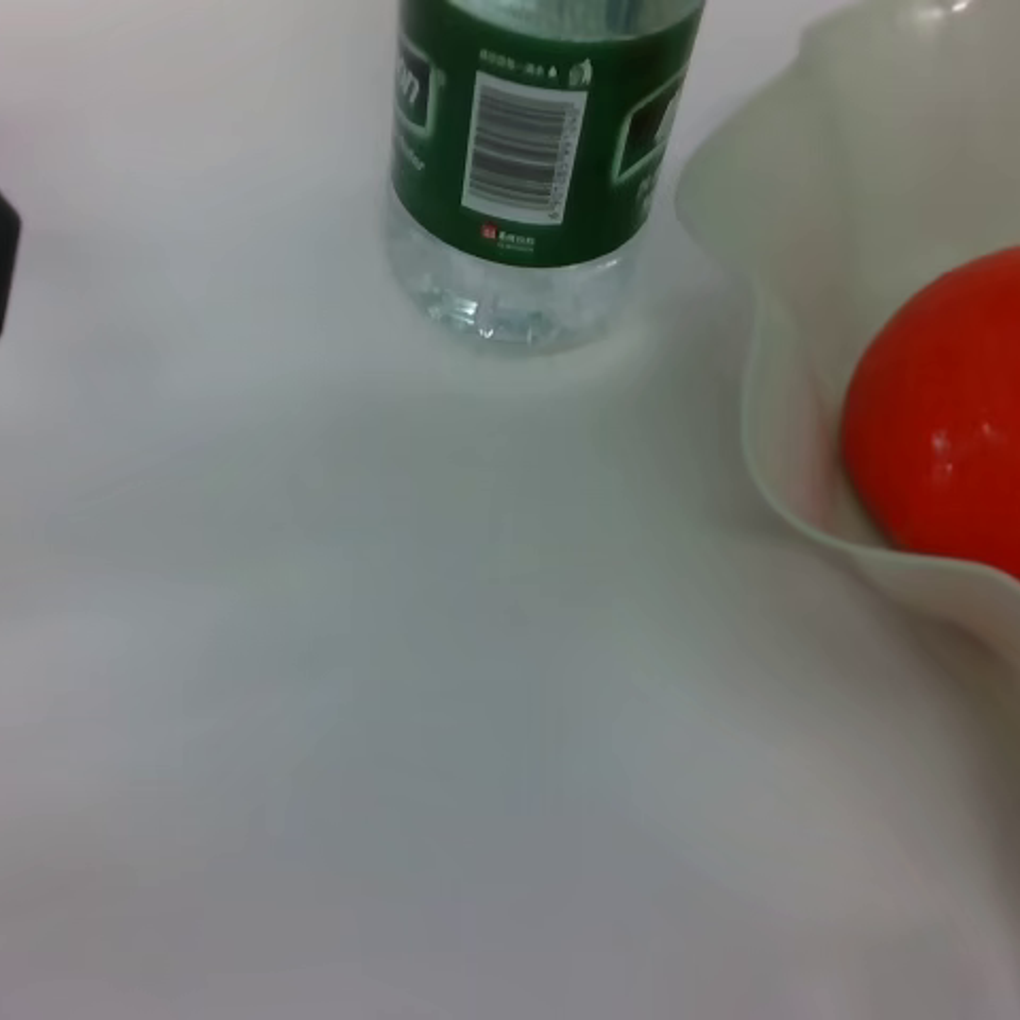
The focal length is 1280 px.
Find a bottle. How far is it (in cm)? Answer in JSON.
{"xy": [534, 105], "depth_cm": 24.3}
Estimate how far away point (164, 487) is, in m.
0.265
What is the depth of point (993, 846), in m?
0.237
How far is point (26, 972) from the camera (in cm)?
20.5
